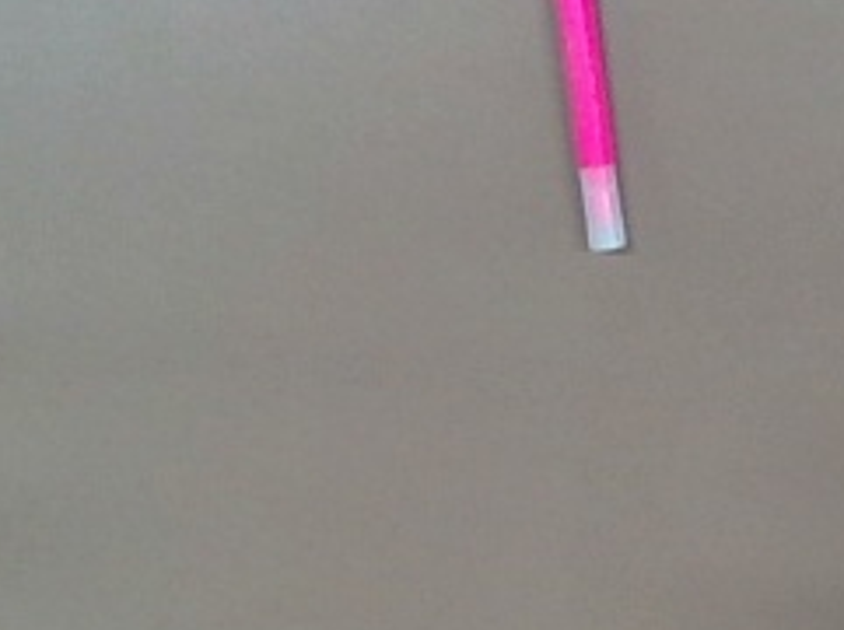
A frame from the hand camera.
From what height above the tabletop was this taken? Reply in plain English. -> The camera is 57.9 cm above the tabletop.
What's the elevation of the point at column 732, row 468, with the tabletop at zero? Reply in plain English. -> Measured up from the tabletop, the point at column 732, row 468 is at 0.0 cm.
